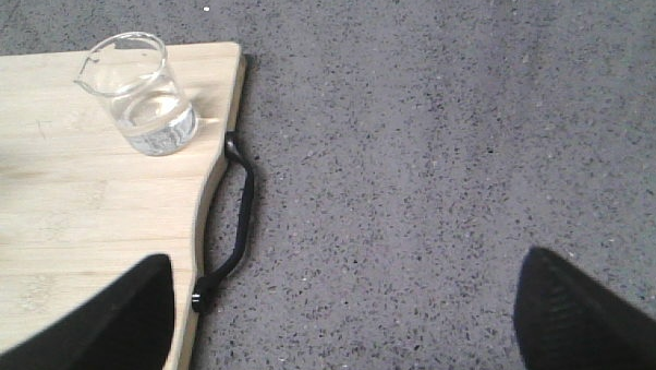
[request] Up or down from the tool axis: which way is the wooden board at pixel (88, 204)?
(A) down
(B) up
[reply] (A) down
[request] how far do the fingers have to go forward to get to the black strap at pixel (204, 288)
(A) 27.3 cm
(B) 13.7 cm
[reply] (B) 13.7 cm
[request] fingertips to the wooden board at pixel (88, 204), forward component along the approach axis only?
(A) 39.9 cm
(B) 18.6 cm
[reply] (B) 18.6 cm
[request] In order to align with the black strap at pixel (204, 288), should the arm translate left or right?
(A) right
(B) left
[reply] (B) left
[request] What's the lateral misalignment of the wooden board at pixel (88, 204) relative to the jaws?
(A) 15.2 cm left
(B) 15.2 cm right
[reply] (A) 15.2 cm left
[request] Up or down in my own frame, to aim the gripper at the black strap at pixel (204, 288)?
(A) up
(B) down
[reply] (B) down
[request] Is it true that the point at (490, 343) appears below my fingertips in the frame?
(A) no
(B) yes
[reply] (B) yes
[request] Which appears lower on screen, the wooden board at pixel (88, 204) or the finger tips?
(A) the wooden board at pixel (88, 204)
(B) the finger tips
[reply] (B) the finger tips
